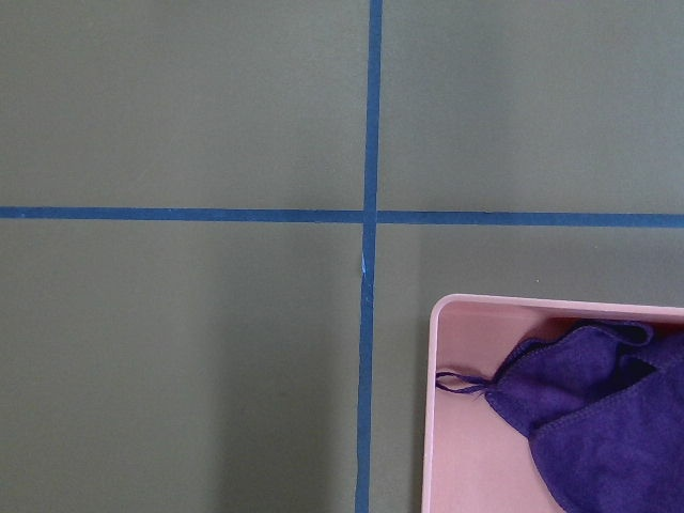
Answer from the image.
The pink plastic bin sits 0.365 meters from the camera.
